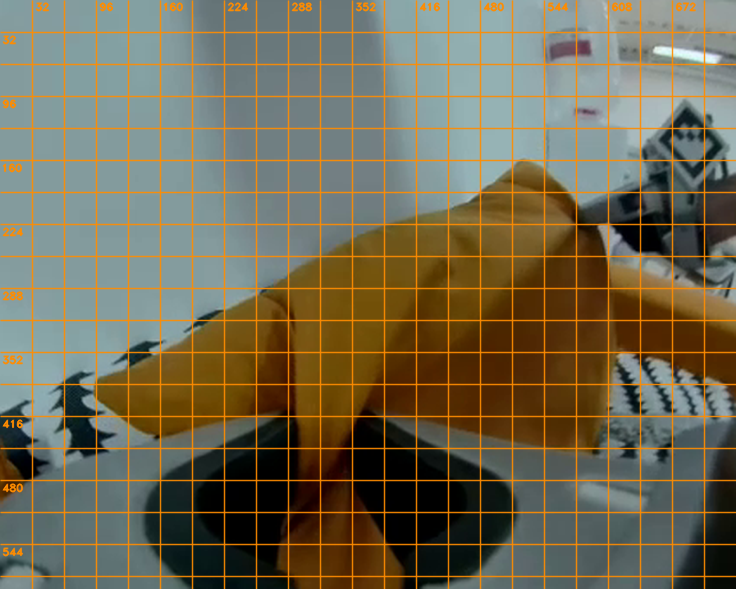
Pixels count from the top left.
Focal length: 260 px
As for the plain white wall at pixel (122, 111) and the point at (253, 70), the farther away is the point at (253, 70).
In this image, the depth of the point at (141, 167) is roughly 5in.
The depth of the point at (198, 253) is 7in.
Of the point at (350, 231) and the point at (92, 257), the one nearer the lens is the point at (92, 257).
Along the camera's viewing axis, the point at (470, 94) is 16in out.
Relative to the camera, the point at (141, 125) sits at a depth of 5in.
